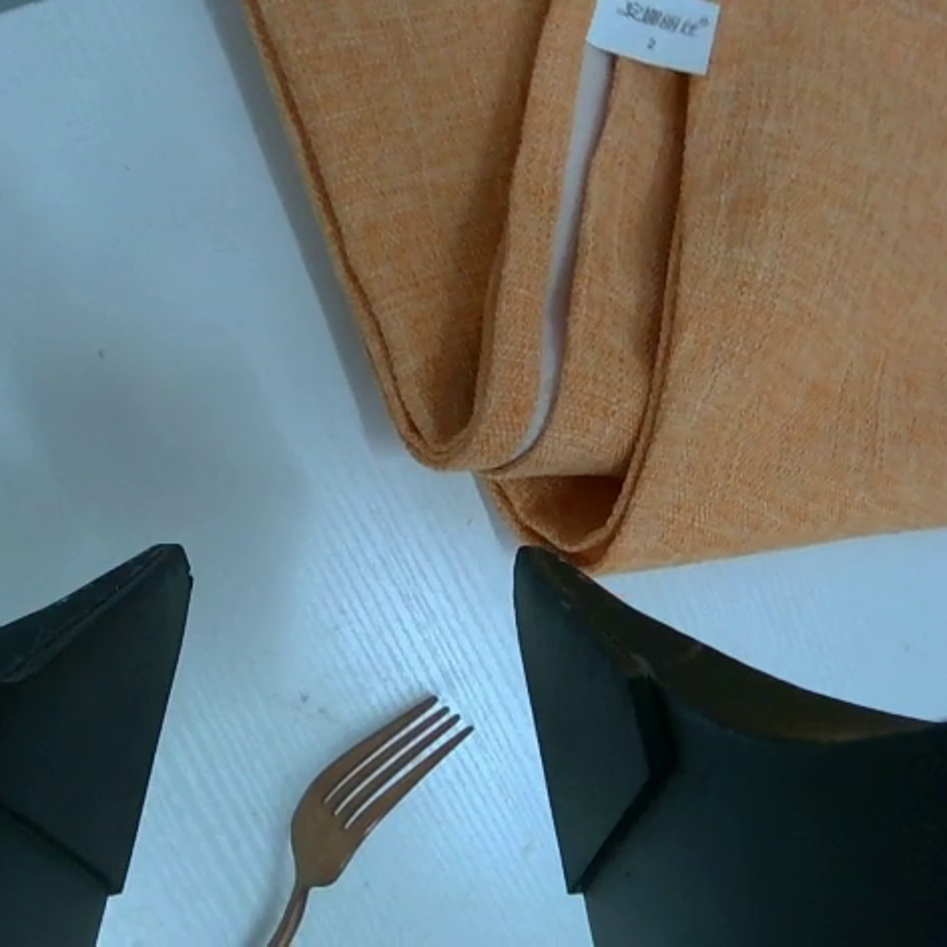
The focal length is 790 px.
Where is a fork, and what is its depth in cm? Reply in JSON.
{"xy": [358, 787], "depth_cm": 22.9}
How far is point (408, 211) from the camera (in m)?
0.215
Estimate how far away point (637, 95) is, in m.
0.231
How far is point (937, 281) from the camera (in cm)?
25.9
